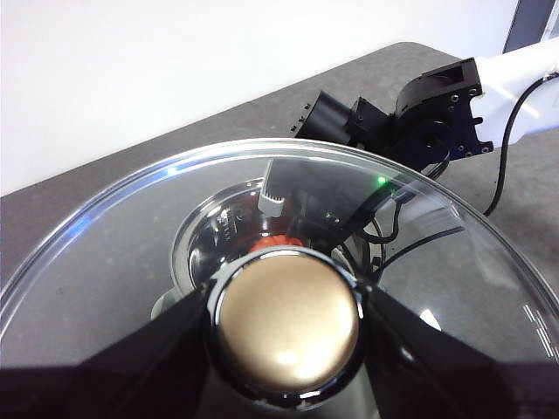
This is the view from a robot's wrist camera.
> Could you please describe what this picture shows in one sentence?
A clear glass lid with a round knob is seen up close, with a metal container visible through it and a black and white robot arm above a grey table behind.
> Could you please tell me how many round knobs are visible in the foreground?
Just one
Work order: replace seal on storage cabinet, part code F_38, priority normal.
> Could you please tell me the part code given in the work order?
F_38
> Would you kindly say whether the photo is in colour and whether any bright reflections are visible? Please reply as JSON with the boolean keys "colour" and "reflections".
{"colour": true, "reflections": true}
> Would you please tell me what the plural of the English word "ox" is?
The plural of "ox" is "oxen".
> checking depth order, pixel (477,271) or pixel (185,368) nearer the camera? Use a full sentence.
For pixel (477,271) versus pixel (185,368), closer to the camera is pixel (185,368).
